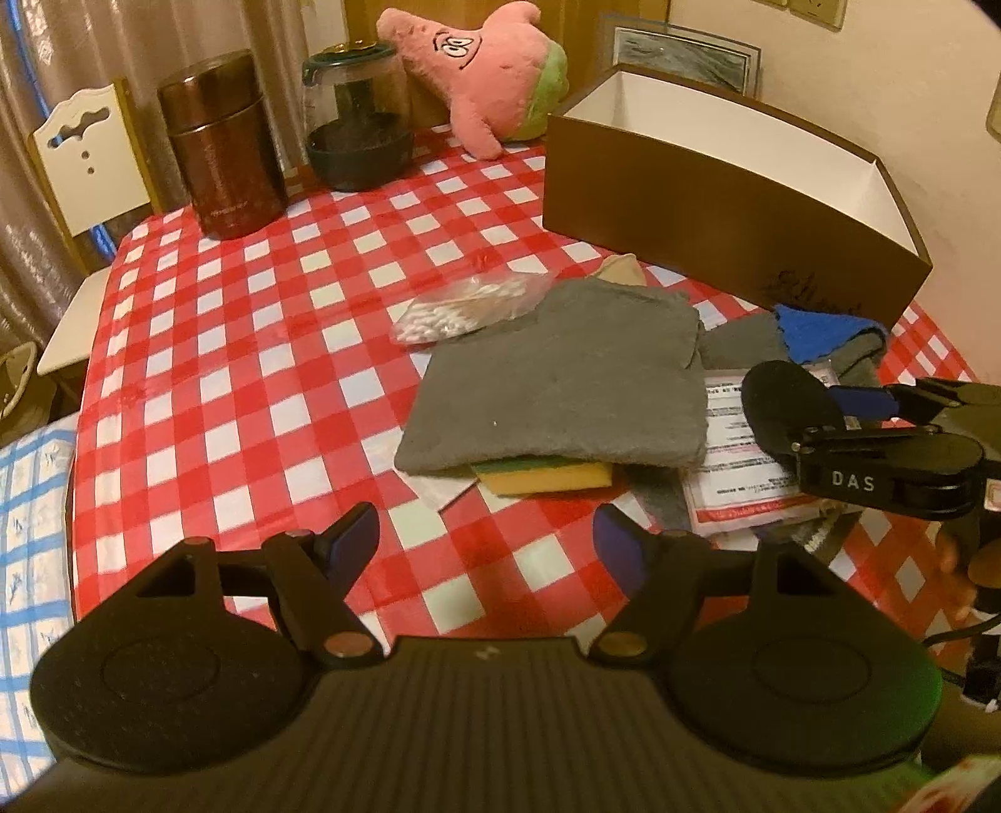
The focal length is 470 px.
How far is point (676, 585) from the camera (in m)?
0.074
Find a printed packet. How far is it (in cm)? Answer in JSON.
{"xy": [737, 483], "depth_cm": 21.8}
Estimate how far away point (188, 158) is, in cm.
34.1
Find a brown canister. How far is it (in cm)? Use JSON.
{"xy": [219, 143], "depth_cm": 34.5}
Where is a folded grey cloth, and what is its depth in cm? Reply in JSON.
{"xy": [563, 388], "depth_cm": 22.2}
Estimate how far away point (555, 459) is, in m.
0.220
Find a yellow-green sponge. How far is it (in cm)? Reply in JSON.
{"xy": [544, 478], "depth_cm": 22.5}
